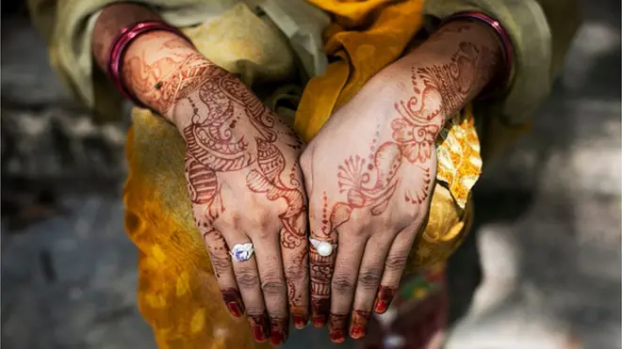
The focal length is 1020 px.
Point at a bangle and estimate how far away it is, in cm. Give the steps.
Location: (122, 47)
Edge pixels: (113, 83), (152, 21)
Span in pixels = √((152 - 113)² + (83 - 21)²) = 73 px
Actual span ≈ 5.2 cm
Distance = focal length × actual span / span in pixels = 1020 × 5.2 / 73 = 72.7 cm
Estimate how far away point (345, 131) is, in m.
0.640
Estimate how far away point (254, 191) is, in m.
0.632
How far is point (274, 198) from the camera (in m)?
0.632
